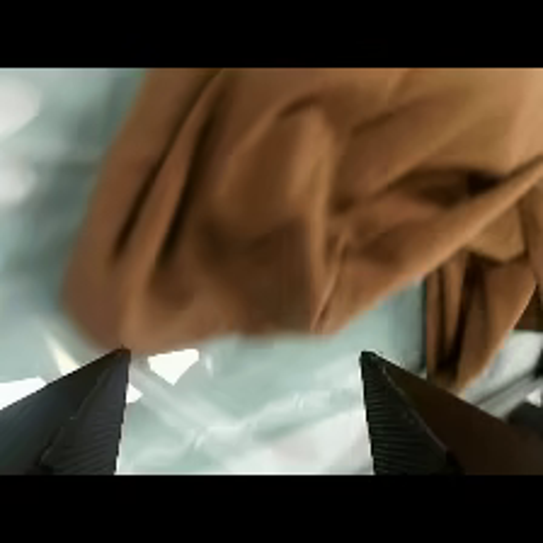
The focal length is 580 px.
Question: Now find how far pixel 163,270 is from pixel 119,253. (in mm) Number only.
Answer: 21

Question: Checking: how far is pixel 260,117 from my camera right now, in mm? Number only.
Answer: 217

Question: distance from camera to pixel 515,384, in mm? Number only.
Answer: 583

Question: depth from camera for pixel 248,284
(in mm) Number only.
Answer: 241

